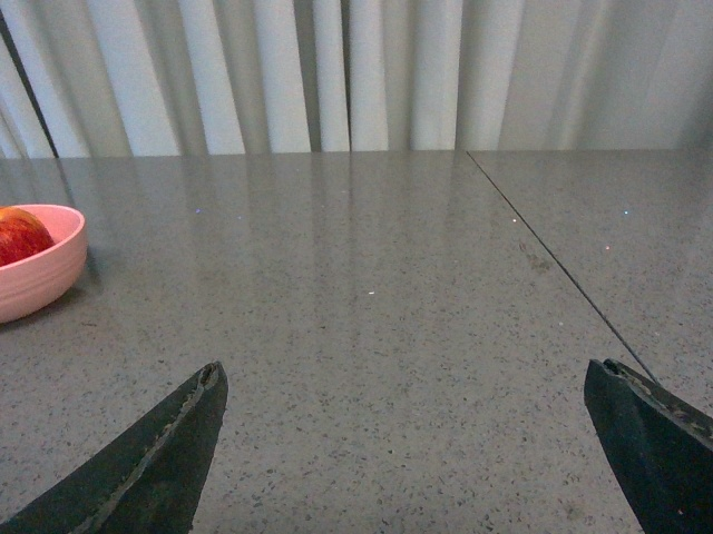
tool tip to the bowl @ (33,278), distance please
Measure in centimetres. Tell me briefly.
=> The bowl @ (33,278) is 30.4 centimeters away.
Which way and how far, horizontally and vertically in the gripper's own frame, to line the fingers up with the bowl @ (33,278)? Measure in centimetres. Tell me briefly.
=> Go 22.9 centimeters to the left and 8.4 centimeters down.
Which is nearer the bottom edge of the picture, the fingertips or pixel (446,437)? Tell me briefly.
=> Pixel (446,437) is closer to the bottom edge than the fingertips.
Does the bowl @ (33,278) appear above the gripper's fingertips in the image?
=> Yes.
